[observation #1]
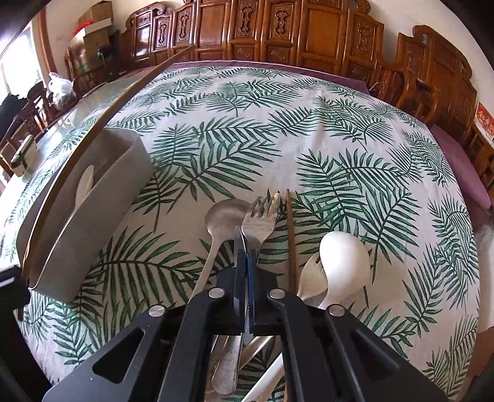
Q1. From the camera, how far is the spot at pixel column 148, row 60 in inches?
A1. Roughly 42.1 inches.

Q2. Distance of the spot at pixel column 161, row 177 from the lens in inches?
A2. Depth: 8.1 inches.

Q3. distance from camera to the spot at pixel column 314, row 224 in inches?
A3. The depth is 6.6 inches.

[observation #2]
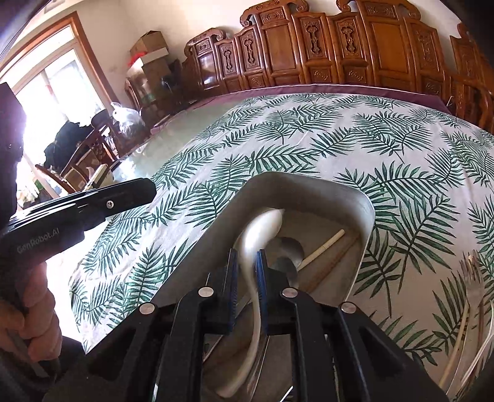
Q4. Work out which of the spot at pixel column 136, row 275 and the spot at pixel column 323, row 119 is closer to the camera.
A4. Going with the spot at pixel column 136, row 275.

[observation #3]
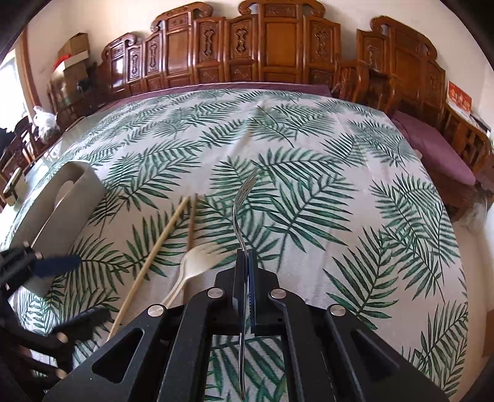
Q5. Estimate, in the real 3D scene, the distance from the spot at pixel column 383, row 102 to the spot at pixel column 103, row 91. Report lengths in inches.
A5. About 86.1 inches apart.

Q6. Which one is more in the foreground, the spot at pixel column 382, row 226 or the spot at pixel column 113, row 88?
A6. The spot at pixel column 382, row 226 sits closer.

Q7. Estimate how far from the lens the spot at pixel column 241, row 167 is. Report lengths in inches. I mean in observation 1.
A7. That's 8.2 inches.

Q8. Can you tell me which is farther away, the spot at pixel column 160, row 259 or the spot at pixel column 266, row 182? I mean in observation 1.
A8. The farther one is the spot at pixel column 266, row 182.

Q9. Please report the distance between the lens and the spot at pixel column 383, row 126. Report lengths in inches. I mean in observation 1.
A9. About 11.1 inches.

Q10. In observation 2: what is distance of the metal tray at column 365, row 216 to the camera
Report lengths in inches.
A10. Roughly 5.3 inches.

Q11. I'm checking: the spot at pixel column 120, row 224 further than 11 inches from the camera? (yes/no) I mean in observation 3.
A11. No.

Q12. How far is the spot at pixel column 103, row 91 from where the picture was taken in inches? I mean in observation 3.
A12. Roughly 47.7 inches.

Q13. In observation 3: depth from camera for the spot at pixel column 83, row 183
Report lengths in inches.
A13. It's about 7.1 inches away.

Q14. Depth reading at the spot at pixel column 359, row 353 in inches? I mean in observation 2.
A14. The camera is 1.6 inches from the spot at pixel column 359, row 353.

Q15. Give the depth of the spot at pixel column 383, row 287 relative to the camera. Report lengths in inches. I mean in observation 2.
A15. The depth is 4.8 inches.

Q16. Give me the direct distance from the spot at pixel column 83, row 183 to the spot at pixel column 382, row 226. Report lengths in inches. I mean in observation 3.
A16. The distance is about 14.5 inches.

